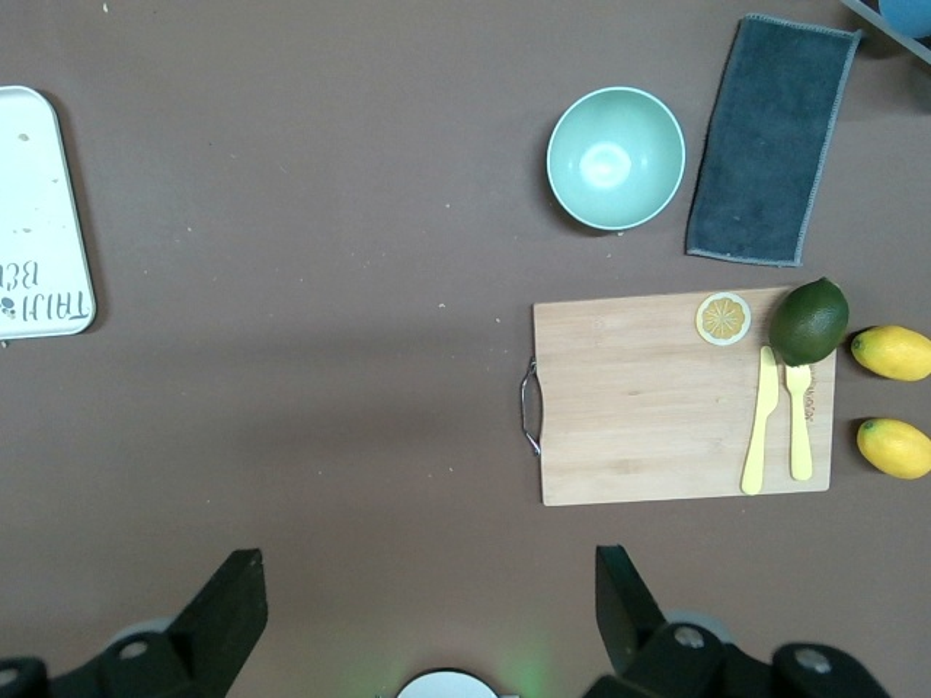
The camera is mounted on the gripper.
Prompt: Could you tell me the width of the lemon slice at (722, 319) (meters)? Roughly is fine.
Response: It's about 0.06 m across.

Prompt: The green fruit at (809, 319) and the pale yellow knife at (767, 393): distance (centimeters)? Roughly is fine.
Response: The distance is about 11 cm.

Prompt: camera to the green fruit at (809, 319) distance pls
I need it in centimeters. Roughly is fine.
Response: It's about 55 cm away.

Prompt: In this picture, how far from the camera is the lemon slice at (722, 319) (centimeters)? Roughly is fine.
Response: The lemon slice at (722, 319) sits about 61 cm away.

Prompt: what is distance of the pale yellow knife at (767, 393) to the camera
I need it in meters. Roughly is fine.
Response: Somewhere near 0.62 m.

